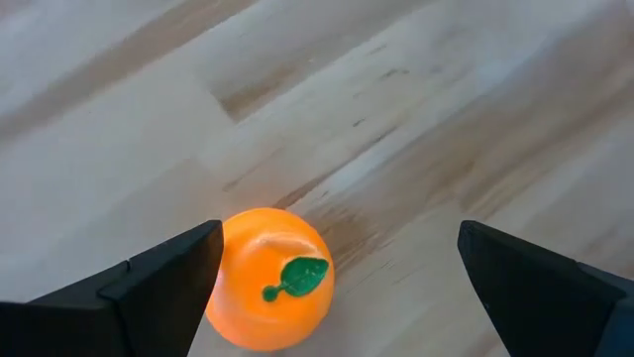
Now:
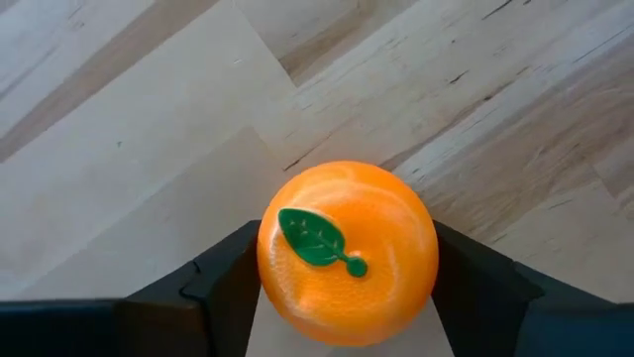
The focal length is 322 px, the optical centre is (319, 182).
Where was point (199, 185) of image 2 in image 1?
[148, 202]
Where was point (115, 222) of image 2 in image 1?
[65, 234]
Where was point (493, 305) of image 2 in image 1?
on the gripper
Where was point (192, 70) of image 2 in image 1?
[145, 106]
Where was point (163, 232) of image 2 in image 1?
[113, 242]
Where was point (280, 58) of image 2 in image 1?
[221, 101]
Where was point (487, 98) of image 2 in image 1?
[379, 139]
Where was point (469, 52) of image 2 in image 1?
[366, 105]
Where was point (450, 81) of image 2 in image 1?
[352, 126]
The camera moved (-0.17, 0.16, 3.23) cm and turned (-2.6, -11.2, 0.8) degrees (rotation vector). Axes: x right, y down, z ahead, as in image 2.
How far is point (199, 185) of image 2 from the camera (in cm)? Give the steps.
In image 1: (148, 202)
Lens distortion: small
Corrected for the turn = (148, 202) rotated by (2.6, 11.2, -0.8) degrees = (222, 188)
Parallax in x = 222 - 199 = 23 px
Pixels from centre = 222 - 319 = -97 px
Depth = (focal length * move right - pixels from centre * move ahead) / parallax = (322 * (-0.17) - (-97) * 3.23) / 23 = (-54.74 - (-313.31)) / 23 = 258.57 / 23 = 11.2 cm
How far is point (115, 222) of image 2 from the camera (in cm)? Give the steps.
In image 1: (65, 234)
Lens distortion: small
Corrected for the turn = (65, 234) rotated by (2.6, 11.2, -0.8) degrees = (156, 217)
Parallax in x = 156 - 115 = 41 px
Pixels from centre = 156 - 319 = -163 px
Depth = (focal length * move right - pixels from centre * move ahead) / parallax = (322 * (-0.17) - (-163) * 3.23) / 41 = (-54.74 - (-526.49)) / 41 = 471.75 / 41 = 11.5 cm
